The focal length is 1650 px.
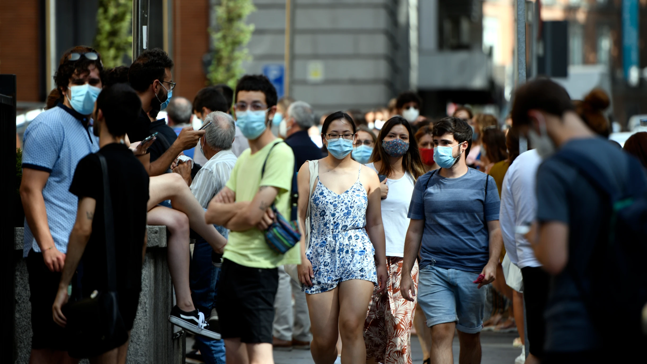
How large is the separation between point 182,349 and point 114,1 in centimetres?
2363

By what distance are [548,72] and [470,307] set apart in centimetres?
888

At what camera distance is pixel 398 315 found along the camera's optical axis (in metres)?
13.3

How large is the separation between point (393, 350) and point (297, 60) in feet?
96.8

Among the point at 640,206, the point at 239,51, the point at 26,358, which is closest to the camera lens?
the point at 640,206

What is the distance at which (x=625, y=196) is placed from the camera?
6.55 m

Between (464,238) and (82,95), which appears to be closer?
(82,95)

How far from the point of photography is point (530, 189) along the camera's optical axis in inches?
421

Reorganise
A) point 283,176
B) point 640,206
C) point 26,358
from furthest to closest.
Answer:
point 26,358 > point 283,176 > point 640,206

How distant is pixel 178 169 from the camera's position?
13.2 metres

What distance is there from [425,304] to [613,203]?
6206 millimetres

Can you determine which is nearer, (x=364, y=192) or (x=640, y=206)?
(x=640, y=206)

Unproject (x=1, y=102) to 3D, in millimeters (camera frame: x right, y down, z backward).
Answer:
(-2057, -506, -10578)

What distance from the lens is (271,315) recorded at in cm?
941

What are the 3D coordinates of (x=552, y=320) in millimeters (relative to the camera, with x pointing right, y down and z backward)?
(926, 560, -6703)

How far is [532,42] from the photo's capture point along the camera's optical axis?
20359 millimetres

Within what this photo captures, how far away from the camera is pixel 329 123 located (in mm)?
12727

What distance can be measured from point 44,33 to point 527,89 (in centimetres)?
3560

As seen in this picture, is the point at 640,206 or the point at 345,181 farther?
the point at 345,181

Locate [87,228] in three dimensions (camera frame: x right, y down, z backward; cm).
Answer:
(-122, 24, -856)

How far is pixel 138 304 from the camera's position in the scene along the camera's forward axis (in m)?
10.6

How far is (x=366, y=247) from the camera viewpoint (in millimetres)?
12062

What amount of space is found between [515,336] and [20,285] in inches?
372
